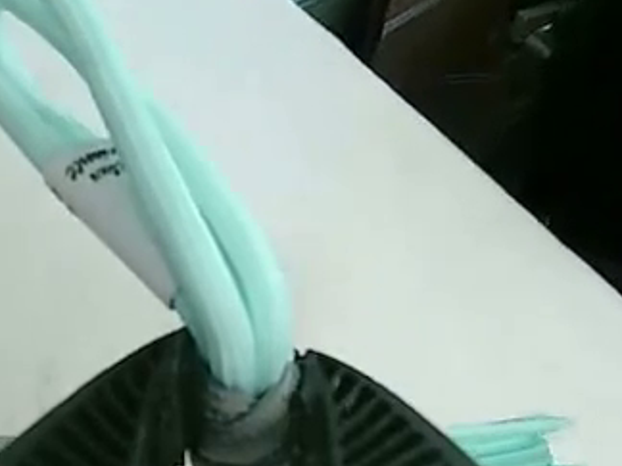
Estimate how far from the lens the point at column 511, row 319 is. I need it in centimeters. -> 49.7 cm
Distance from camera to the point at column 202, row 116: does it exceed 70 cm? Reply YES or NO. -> NO
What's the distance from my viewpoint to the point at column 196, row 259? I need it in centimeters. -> 12.7 cm
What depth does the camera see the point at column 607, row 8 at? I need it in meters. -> 0.673 m
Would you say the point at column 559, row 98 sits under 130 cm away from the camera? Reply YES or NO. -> YES
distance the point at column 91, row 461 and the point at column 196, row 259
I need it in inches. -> 1.3 in
